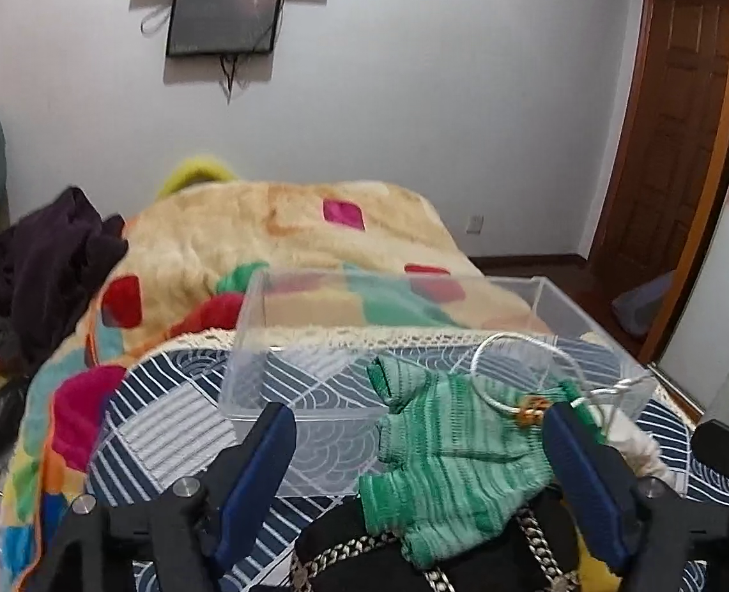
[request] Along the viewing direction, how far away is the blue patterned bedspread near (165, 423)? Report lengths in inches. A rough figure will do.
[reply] 9 in
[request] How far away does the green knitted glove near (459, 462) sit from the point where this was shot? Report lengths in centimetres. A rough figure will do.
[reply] 13 cm
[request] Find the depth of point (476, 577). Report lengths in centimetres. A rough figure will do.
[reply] 11 cm
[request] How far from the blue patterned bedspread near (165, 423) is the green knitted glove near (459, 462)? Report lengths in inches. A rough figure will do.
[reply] 8 in
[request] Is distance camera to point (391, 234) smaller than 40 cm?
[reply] No
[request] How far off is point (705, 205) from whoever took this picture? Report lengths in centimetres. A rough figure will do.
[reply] 88 cm
